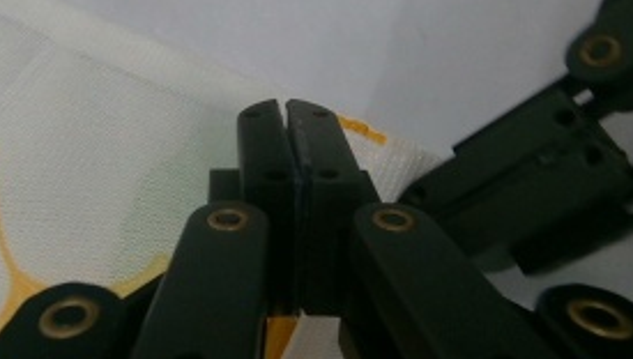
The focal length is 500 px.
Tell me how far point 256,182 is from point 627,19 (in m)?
0.062

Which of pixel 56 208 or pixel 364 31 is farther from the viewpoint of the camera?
pixel 364 31

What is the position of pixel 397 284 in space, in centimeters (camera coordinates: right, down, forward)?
(1.0, 1.3, 6.4)

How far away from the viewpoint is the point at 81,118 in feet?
0.352

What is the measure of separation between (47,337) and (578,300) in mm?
64

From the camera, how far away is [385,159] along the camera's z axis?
10.9 centimetres

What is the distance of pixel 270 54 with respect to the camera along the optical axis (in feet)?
0.401

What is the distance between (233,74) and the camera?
118 mm

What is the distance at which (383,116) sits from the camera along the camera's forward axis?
12.1 centimetres

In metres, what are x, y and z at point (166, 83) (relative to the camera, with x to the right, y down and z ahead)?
(-0.035, -0.023, 0.114)

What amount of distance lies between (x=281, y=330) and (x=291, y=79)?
0.191ft

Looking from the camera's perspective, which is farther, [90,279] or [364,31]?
[364,31]

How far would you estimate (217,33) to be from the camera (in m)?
0.122

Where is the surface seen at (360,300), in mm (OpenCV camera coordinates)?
(6, 18, 77)

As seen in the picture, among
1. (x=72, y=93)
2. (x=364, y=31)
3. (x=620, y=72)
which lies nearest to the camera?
(x=620, y=72)

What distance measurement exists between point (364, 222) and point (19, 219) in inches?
2.86

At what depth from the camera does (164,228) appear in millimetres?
102

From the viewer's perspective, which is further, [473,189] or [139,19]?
[139,19]

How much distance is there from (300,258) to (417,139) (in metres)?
0.052

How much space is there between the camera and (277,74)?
0.395ft

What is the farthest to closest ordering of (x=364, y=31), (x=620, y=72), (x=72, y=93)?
(x=364, y=31), (x=72, y=93), (x=620, y=72)

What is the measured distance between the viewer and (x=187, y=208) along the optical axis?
10.5cm

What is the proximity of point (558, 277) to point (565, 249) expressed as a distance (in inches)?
1.17
